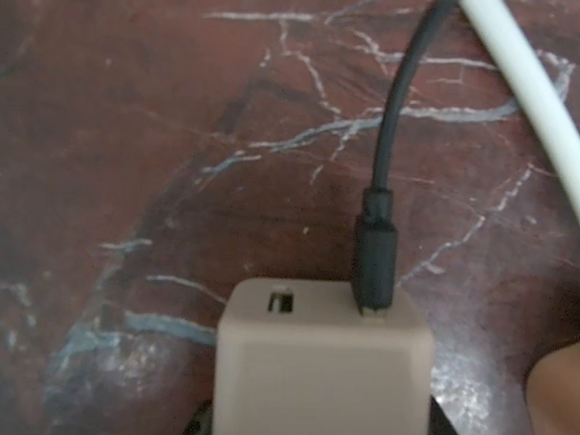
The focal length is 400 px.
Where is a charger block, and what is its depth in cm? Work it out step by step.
Pixel: (321, 409)
Edge pixels: (213, 410), (428, 420)
Apparent size = √((428 − 213)² + (420 − 410)²) = 215 px
Physical size ≈ 3.8 cm
Distance from the camera = focal length × physical size / apparent size = 400 × 3.8 / 215 = 7.1 cm
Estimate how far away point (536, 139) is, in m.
0.101
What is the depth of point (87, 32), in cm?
8.8
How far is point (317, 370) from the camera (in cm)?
7.0
